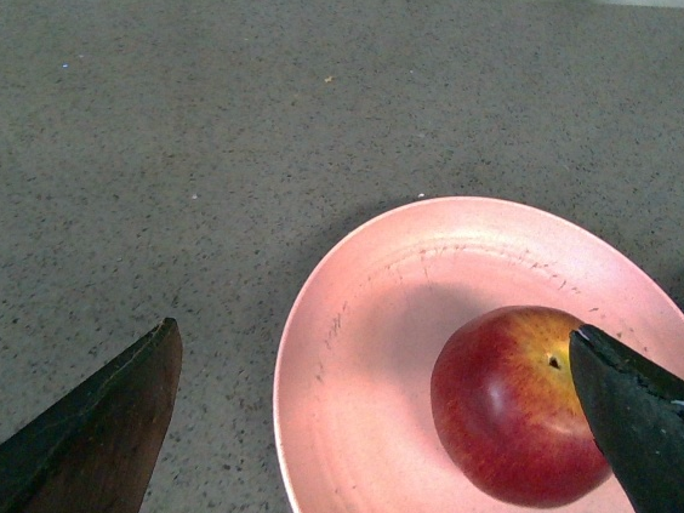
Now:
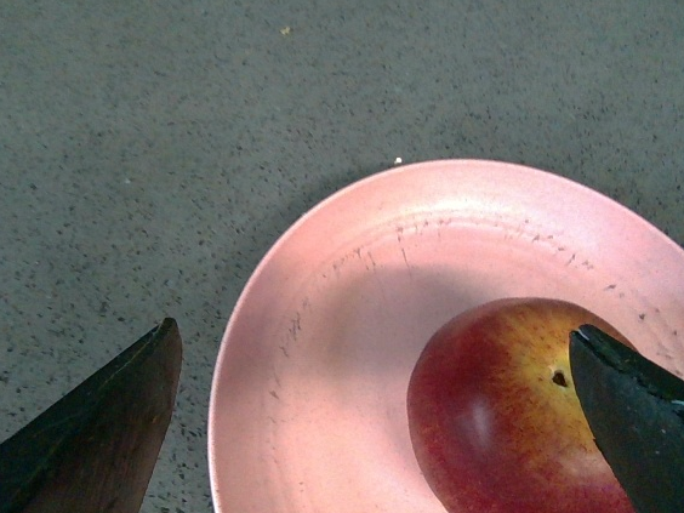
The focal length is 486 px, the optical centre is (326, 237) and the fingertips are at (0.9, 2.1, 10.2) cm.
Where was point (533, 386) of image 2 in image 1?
[534, 366]
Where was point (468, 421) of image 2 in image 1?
[484, 392]
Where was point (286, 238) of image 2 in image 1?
[333, 252]
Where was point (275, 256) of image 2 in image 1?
[324, 266]
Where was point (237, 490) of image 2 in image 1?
[291, 450]
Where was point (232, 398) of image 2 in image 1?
[288, 378]
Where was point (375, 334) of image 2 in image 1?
[401, 334]
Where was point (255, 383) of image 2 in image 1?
[304, 368]
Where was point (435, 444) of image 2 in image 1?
[457, 413]
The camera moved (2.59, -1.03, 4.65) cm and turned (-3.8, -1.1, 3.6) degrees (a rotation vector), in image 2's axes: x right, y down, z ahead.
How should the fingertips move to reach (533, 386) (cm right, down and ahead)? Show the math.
Match in image 1: (534, 366)
Lens distortion: small
Without the rotation = (534, 366) rotated by (3.8, 1.1, -3.6) degrees = (549, 320)
Disparity in y = 320 - 386 = -66 px
Pixels from centre = 320 - 237 = 83 px
Depth = (focal length · move down - pixels from centre · move ahead) / disparity = (486 · (-1.03) - 83 · 4.65) / (-66) = (-500.58 - 385.95) / (-66) = -886.53 / (-66) = 13.4 cm
Right of the camera = (x - centre x) · depth / focal length = (533 - 326) · 13.4 / 486 = 5.7 cm
Down from the camera = (y - centre y) · depth / focal length = (386 - 237) · 13.4 / 486 = 4.1 cm
Offset = (right, down, depth) - fingertips = (5.7, 4.1, 13.4) - (0.9, 2.1, 10.2) = (4.8, 2.0, 3.2) cm
If I closed now, would that point be between the fingertips? no
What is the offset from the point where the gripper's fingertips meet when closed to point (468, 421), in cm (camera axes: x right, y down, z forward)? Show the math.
Match in image 1: (484, 392)
Lens distortion: small
Without the rotation = (484, 392) rotated by (3.8, 1.1, -3.6) degrees = (500, 348)
Disparity in y = 348 - 421 = -73 px
Pixels from centre = 348 - 237 = 111 px
Depth = (focal length · move down - pixels from centre · move ahead) / disparity = (486 · (-1.03) - 111 · 4.65) / (-73) = (-500.58 - 516.15) / (-73) = -1016.73 / (-73) = 13.9 cm
Right of the camera = (x - centre x) · depth / focal length = (468 - 326) · 13.9 / 486 = 4.1 cm
Down from the camera = (y - centre y) · depth / focal length = (421 - 237) · 13.9 / 486 = 5.3 cm
Offset = (right, down, depth) - fingertips = (4.1, 5.3, 13.9) - (0.9, 2.1, 10.2) = (3.2, 3.2, 3.7) cm
If I closed now, would that point be between the fingertips? no
